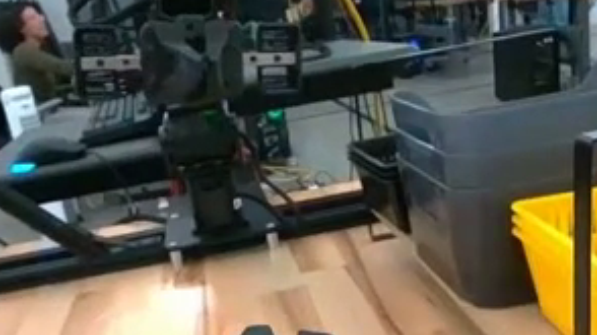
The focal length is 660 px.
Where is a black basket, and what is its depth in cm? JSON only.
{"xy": [380, 171], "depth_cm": 55.1}
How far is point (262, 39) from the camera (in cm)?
56.5
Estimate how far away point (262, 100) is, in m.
0.585
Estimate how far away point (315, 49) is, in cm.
119.0
